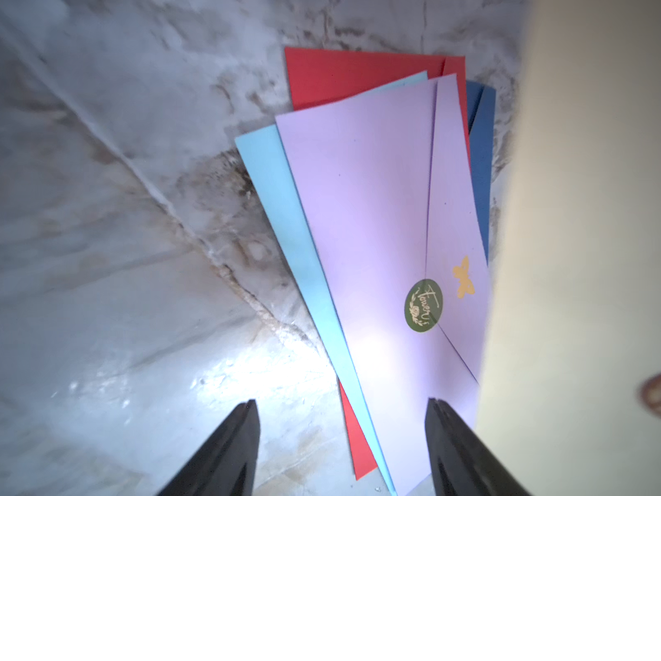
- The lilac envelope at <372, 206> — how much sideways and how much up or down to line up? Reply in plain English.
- Move the gripper 1.6 centimeters right and 4.2 centimeters up.
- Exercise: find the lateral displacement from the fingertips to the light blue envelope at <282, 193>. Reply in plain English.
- 2.8 centimeters left to line up with the light blue envelope at <282, 193>.
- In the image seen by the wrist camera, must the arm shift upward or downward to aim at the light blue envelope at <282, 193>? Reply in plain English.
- Shift up, then it points at the light blue envelope at <282, 193>.
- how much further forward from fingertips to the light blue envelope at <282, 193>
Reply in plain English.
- 6.5 centimeters along the approach axis.
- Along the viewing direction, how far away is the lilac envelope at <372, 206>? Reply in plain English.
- That's 15.3 centimeters.
